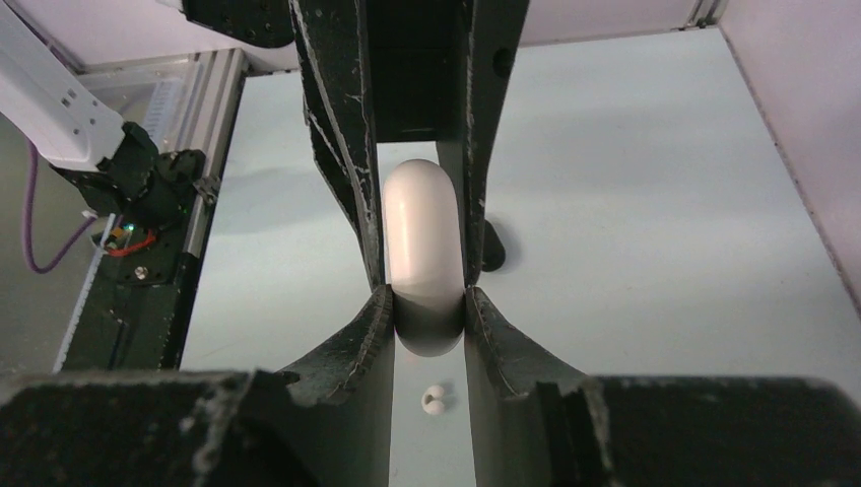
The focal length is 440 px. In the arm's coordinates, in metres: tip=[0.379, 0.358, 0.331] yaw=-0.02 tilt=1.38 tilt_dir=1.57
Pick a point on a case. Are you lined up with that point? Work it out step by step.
Case: at (424, 244)
Where the gripper would land if lowered straight down: (432, 295)
Offset right in the image ≈ 0.000 m
Offset up in the image ≈ 0.009 m
Image right, in the arm's axes = (cos(yaw), sin(yaw)) = (cos(-0.02), sin(-0.02)) = (1.000, -0.020)
Image up, in the arm's axes = (-sin(yaw), cos(yaw)) = (0.020, 1.000)
Move = offset right * image right + offset up * image up = 0.000 * (1.000, -0.020) + 0.009 * (0.020, 1.000) = (0.000, 0.009) m
Goal = tip + move = (0.379, 0.358) + (0.000, 0.009) = (0.379, 0.367) m
Length of the move = sqrt(0.000^2 + 0.009^2) = 0.009 m
Lined up (within 0.02 m)? 0.009 < 0.02, so yes
